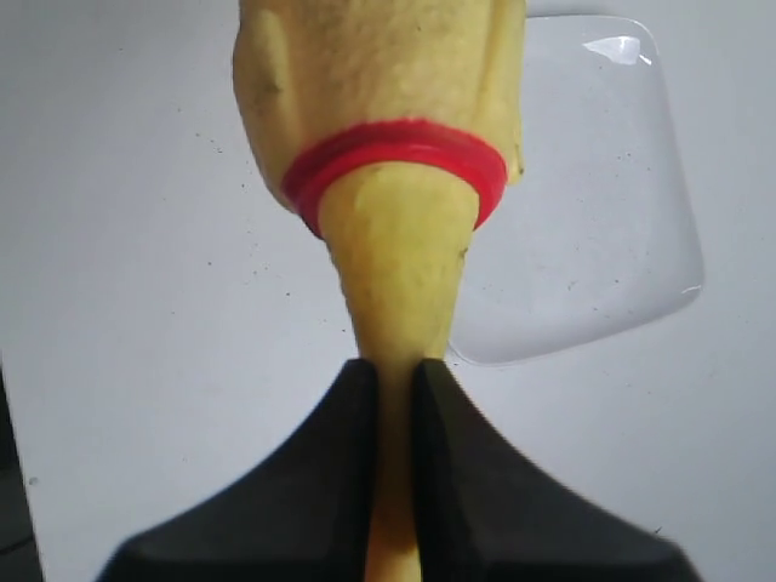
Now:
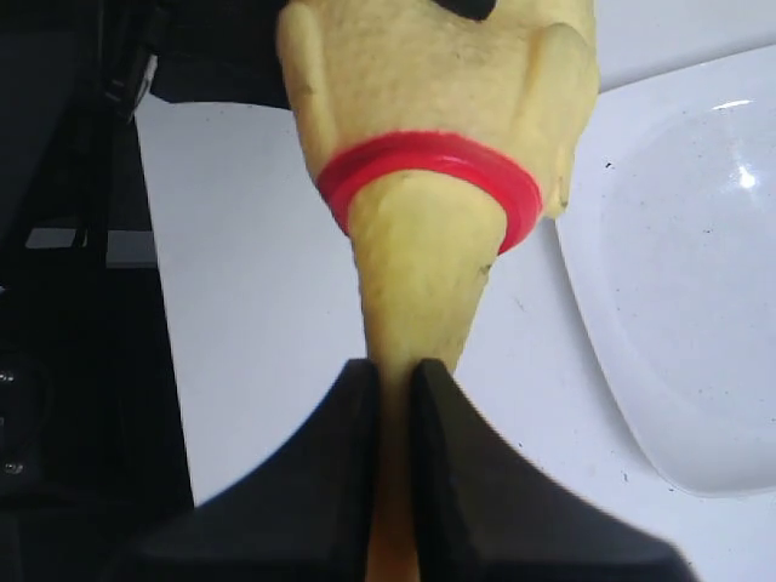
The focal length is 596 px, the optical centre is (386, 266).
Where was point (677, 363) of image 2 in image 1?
[468, 266]
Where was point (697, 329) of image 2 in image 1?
[485, 240]
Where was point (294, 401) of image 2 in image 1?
[126, 289]
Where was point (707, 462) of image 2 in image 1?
[482, 343]
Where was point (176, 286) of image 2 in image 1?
out of view
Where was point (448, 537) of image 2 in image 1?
on the gripper
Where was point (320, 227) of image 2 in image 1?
[160, 113]
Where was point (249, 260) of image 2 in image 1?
[74, 137]
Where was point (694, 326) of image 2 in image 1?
[483, 238]
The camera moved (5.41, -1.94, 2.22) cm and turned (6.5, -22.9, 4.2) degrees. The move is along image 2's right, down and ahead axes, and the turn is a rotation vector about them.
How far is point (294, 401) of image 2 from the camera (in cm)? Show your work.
Match in image 1: (126, 289)
Lens distortion: small
With the camera's turn undone = (126, 289) rotated by (-6.5, 22.9, -4.2) degrees = (382, 363)
Shift in x = 382 - 294 = 88 px
Pixels from centre = 382 - 386 = -4 px
Depth = (focal length × move right - pixels from centre × move ahead) / shift = (596 × 5.41 - (-4) × 2.22) / 88 = (3224.36 - (-8.88)) / 88 = 3233.24 / 88 = 36.7 cm
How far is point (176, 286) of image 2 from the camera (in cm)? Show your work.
Match in image 1: out of view, so can't triangulate
Estimated depth ≈ 37.9 cm
